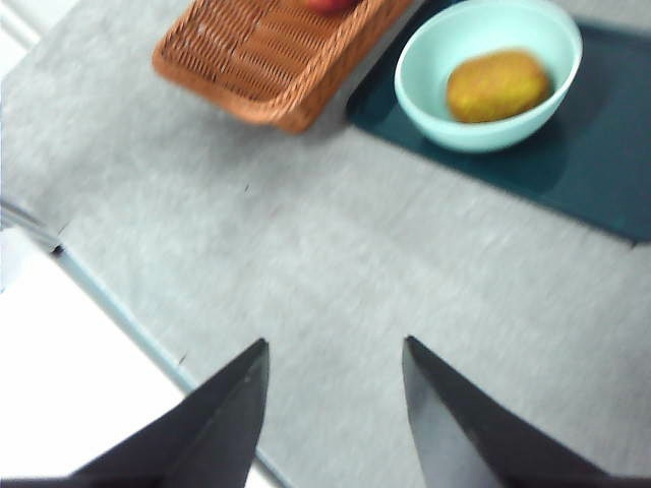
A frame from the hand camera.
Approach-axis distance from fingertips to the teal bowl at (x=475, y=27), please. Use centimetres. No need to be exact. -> 28 cm
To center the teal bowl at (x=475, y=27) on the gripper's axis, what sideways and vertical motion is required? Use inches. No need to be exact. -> right: 4 in, up: 4 in
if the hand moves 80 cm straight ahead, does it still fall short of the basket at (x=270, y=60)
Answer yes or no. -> no
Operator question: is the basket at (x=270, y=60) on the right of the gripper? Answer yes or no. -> no
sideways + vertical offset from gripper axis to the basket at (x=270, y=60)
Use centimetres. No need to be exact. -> left: 6 cm, up: 8 cm
